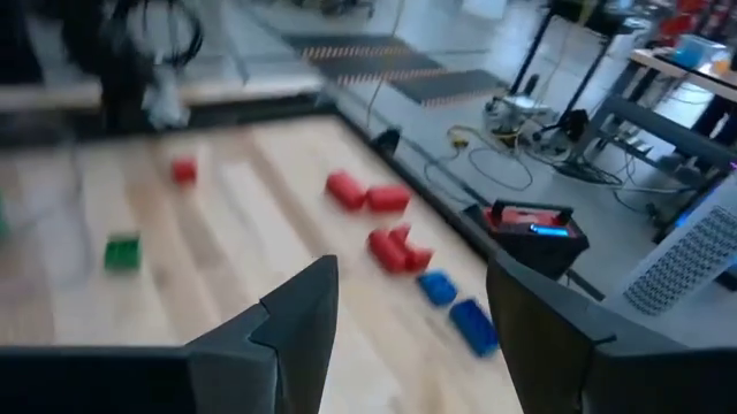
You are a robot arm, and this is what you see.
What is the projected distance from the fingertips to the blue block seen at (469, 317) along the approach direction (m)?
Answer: 0.269 m.
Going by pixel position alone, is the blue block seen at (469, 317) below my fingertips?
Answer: Yes.
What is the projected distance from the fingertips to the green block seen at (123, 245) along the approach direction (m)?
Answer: 0.272 m.
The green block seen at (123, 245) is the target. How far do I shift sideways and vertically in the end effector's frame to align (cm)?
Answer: 28.9 cm left / 12.7 cm down.
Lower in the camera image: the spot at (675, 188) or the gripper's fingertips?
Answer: The gripper's fingertips.
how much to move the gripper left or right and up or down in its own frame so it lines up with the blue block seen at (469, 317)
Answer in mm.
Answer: 102 mm right / 219 mm down.
